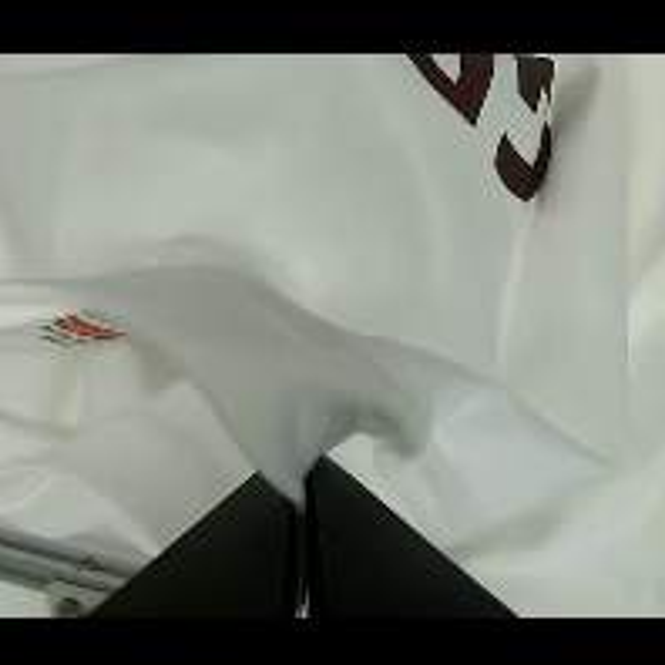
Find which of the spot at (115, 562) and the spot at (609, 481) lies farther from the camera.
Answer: The spot at (115, 562).
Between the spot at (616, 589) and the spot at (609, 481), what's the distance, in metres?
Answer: 0.056 m.
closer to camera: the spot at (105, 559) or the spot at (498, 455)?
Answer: The spot at (498, 455).
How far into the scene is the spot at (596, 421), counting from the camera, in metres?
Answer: 0.329 m.
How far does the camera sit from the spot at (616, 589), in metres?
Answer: 0.355 m.
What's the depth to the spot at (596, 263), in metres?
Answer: 0.307 m.
